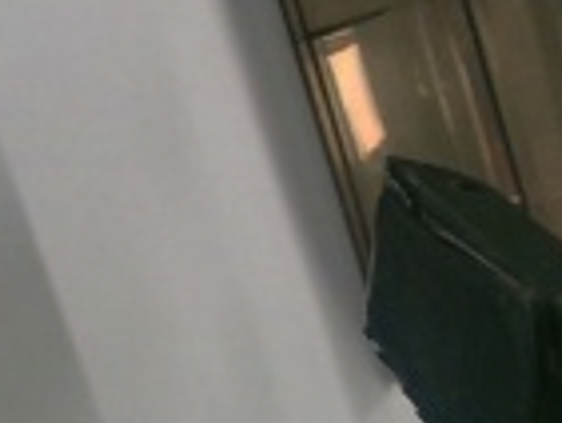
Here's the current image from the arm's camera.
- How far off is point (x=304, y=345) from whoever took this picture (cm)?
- 18 cm
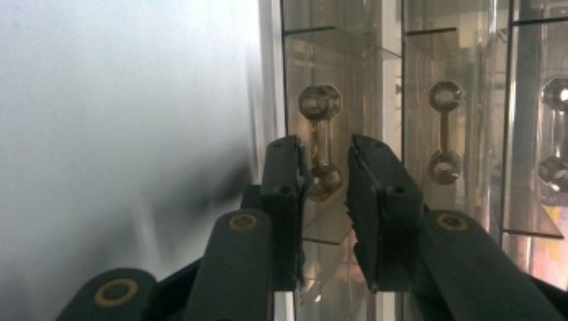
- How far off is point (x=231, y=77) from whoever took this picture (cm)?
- 10 cm
